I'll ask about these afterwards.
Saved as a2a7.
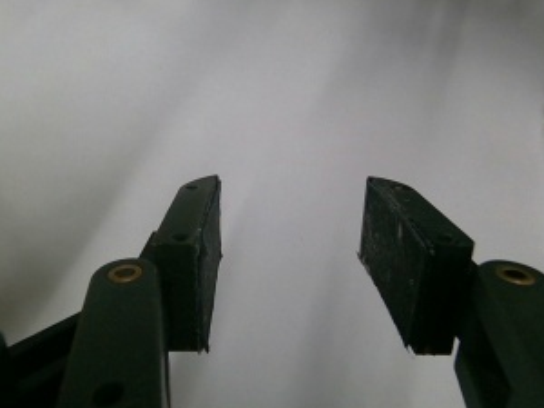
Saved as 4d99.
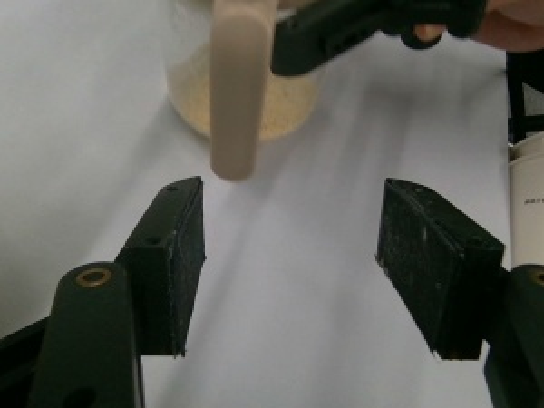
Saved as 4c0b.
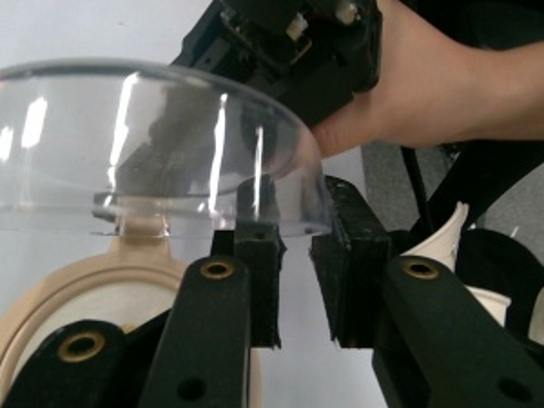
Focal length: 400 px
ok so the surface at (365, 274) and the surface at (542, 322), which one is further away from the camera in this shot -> surface at (542, 322)
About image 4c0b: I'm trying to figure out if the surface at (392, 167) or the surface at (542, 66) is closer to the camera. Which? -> surface at (542, 66)
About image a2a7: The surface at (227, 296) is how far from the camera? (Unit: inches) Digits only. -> 6.1
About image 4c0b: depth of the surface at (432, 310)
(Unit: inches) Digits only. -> 2.5
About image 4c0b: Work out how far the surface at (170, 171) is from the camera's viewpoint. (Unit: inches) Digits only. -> 2.6
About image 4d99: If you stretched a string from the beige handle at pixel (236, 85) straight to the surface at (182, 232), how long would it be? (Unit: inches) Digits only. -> 2.3
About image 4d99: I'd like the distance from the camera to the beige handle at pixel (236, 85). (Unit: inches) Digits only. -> 4.9
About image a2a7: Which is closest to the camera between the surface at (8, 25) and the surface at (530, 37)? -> surface at (8, 25)
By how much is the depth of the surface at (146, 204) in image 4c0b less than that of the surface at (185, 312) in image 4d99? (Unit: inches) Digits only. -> 0.8
